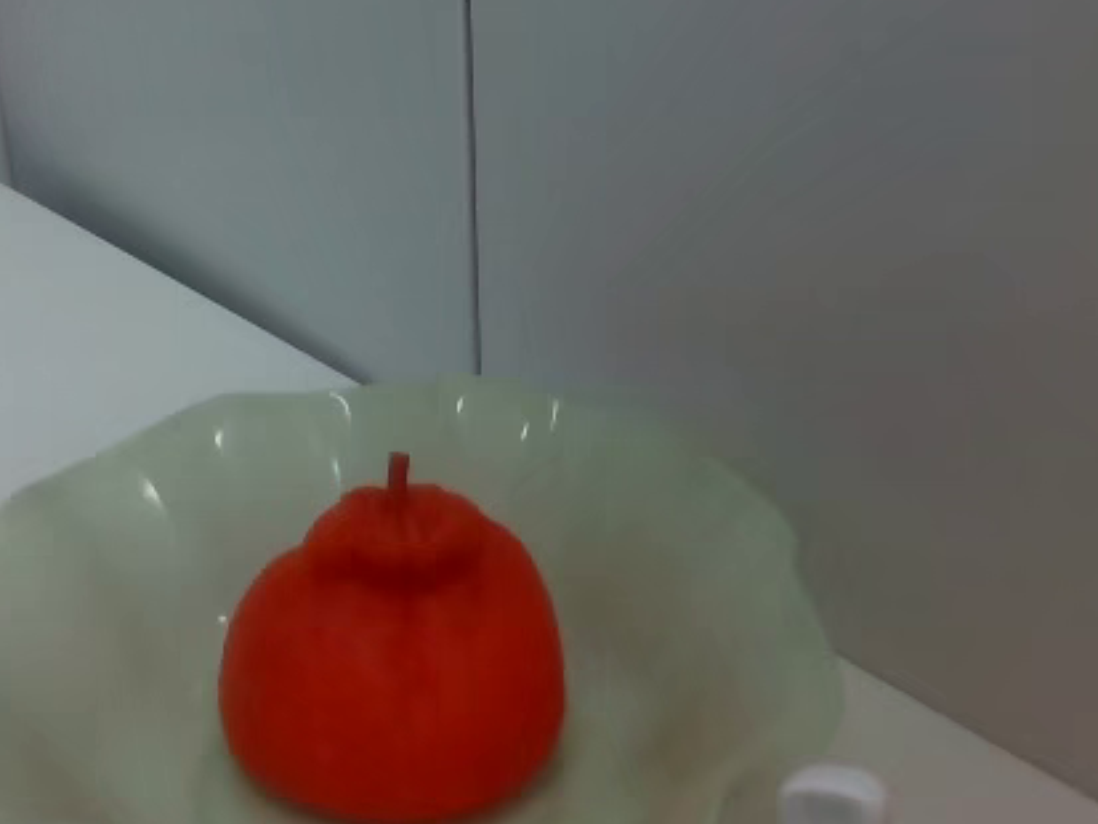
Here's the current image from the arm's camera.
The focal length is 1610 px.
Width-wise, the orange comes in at 3.3 inches.
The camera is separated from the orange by 14.9 inches.
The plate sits 15.8 inches from the camera.
